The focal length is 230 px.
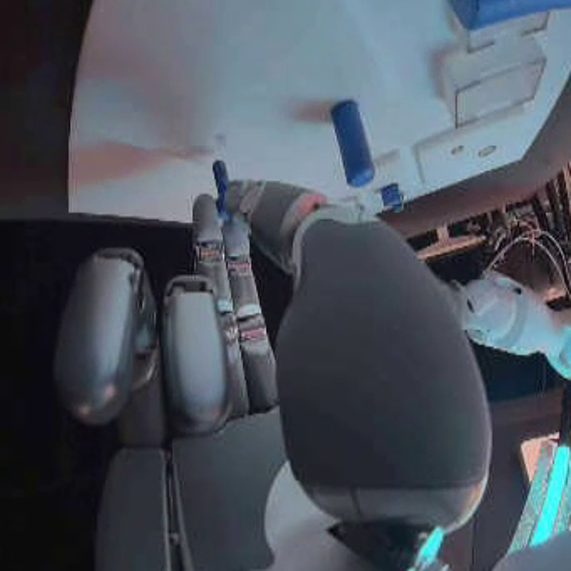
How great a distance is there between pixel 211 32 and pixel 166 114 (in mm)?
44

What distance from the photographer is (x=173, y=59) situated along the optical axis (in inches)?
2.69

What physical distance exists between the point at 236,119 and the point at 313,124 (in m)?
0.049

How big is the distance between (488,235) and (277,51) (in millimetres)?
1721

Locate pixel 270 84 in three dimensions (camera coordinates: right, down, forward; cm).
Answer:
(-0.8, -8.0, 9.5)

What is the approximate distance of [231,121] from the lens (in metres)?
0.112

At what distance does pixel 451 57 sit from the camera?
0.268 feet

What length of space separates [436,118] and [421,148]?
1.44 inches

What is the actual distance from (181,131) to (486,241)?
1751 millimetres

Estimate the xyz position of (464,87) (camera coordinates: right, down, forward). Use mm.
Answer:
(105, -92, 87)

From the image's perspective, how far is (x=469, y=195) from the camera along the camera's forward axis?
34.5 centimetres

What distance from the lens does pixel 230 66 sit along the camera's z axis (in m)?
0.081

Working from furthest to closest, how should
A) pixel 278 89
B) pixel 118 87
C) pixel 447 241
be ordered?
pixel 447 241 → pixel 278 89 → pixel 118 87

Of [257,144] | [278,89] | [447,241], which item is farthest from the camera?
[447,241]

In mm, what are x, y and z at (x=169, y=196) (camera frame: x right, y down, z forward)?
(-103, -63, 181)

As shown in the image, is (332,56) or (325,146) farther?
(325,146)

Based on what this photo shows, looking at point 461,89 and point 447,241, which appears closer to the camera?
point 461,89

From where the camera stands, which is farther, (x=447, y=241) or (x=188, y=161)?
(x=447, y=241)

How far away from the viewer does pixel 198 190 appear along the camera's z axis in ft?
0.589

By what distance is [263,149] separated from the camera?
143mm

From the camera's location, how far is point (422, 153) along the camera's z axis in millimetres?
176

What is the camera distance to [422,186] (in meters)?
0.257

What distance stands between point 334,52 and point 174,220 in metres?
0.208
